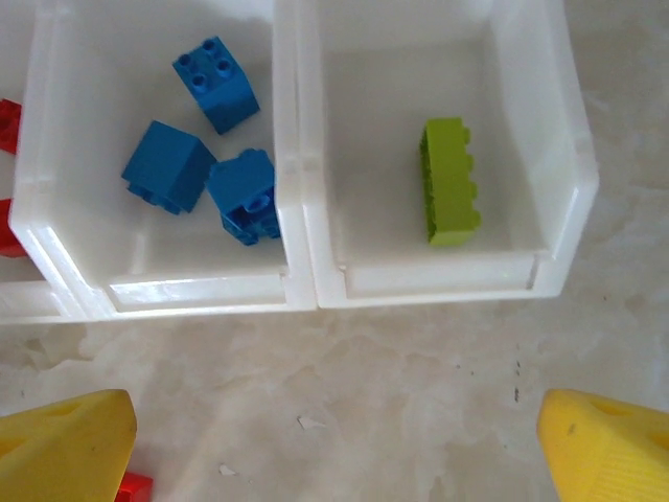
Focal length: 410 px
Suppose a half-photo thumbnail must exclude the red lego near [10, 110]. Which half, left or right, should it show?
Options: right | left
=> right
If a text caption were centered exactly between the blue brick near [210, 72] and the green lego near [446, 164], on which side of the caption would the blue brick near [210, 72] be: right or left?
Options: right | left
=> left
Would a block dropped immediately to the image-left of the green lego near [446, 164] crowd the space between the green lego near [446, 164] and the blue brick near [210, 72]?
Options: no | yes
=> yes
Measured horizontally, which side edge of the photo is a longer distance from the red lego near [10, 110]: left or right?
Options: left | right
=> right
